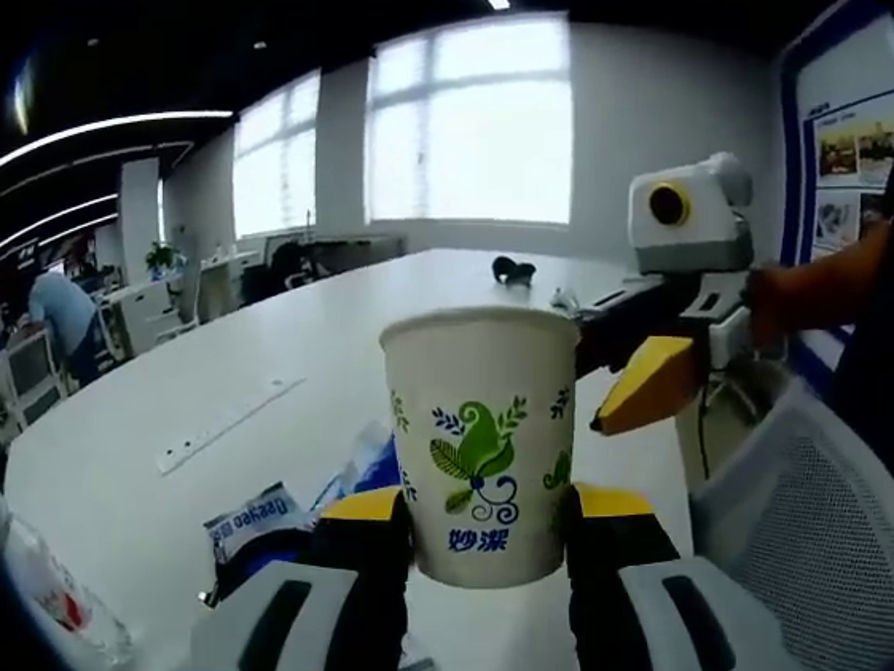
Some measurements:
The paper cup — how wide is it in reality, in cm? No need to be exact. Just the number. 5
If I'm looking through this camera, how far away is the paper cup, in cm? No need to be exact. Just the number. 9
